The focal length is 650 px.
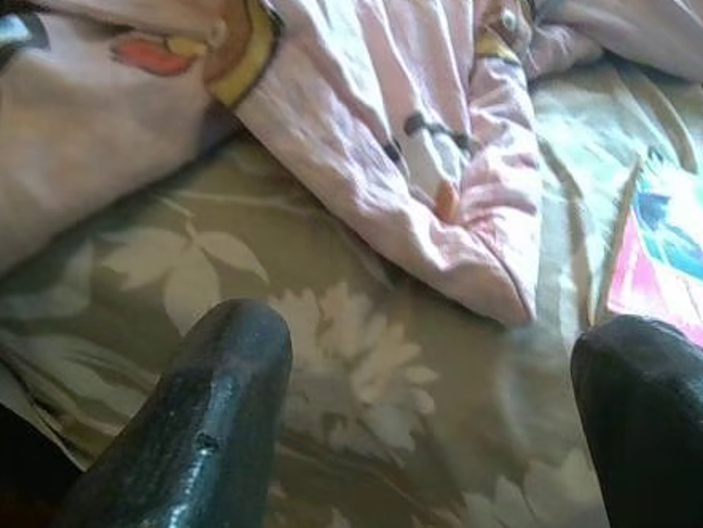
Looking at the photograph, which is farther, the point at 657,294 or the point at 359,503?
the point at 359,503

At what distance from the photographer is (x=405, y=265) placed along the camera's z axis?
298 mm

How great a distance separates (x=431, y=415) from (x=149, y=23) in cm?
26.4

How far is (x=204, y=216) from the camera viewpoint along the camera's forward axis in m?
0.334

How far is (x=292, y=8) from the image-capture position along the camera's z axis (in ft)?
1.049

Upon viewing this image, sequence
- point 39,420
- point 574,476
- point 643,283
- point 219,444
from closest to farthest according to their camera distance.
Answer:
point 219,444, point 574,476, point 643,283, point 39,420

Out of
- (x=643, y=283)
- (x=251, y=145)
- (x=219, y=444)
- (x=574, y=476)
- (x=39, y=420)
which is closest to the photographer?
(x=219, y=444)

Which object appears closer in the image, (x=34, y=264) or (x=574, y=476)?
(x=574, y=476)

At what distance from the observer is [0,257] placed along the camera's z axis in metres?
0.321

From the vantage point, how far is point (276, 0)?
0.319 m

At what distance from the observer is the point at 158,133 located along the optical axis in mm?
325

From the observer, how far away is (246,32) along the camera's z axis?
1.049 feet

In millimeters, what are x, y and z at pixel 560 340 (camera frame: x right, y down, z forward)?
(100, 37, 300)

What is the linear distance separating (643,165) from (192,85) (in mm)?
264

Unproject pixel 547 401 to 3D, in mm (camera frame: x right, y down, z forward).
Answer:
(91, 64, 290)

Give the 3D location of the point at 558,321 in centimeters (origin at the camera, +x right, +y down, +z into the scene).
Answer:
(10.1, 2.8, 30.5)

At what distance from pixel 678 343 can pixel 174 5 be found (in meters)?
0.367

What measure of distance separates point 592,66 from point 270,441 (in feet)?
1.568

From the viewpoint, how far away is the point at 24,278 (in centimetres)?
35.0

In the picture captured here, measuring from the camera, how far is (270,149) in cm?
31.2

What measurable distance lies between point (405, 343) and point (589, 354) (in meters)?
0.210

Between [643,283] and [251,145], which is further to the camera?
[251,145]

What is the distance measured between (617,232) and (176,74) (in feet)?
0.804
